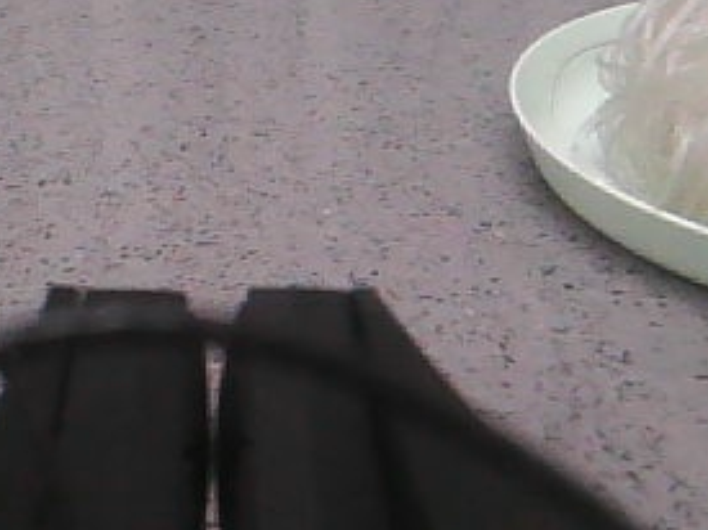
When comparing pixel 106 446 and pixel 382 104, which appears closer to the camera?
pixel 106 446

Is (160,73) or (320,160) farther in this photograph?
(160,73)

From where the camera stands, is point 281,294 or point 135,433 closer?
point 135,433

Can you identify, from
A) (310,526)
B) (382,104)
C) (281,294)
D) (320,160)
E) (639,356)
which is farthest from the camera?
(382,104)

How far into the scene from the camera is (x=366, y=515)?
90 millimetres

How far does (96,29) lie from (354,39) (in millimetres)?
96

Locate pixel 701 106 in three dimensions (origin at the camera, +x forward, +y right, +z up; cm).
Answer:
(28.6, 7.6, 3.5)

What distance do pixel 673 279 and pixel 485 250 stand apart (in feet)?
0.141

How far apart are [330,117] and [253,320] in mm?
278

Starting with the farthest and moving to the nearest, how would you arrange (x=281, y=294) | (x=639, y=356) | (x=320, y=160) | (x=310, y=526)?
(x=320, y=160) > (x=639, y=356) > (x=281, y=294) > (x=310, y=526)

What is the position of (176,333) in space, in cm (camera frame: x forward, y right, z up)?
(10.0, -1.4, -0.5)

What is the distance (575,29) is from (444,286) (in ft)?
0.432

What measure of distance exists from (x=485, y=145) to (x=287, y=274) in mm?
91

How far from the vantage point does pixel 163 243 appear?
31.8 cm

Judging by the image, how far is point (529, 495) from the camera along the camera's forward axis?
8.4cm

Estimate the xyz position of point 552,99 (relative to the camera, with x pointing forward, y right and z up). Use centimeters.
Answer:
(37.3, 5.8, 4.8)

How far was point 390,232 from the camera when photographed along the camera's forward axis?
324 millimetres

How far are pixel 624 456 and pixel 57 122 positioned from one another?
209 millimetres

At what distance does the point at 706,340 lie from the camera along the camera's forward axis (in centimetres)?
28.5

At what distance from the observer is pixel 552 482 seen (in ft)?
0.282

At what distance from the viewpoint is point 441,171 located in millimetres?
355

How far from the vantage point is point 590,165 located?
0.346 m

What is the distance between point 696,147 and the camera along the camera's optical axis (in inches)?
11.28
